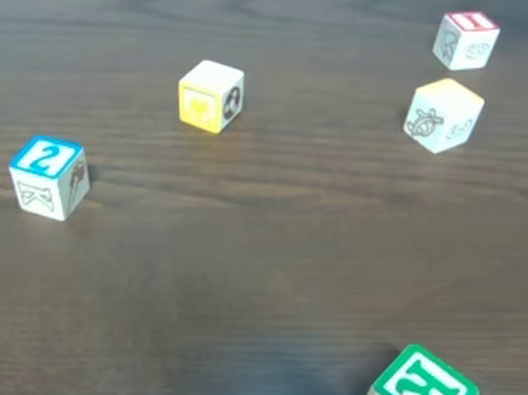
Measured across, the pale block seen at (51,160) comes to 0.04 m.
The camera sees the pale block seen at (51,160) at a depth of 0.29 m.
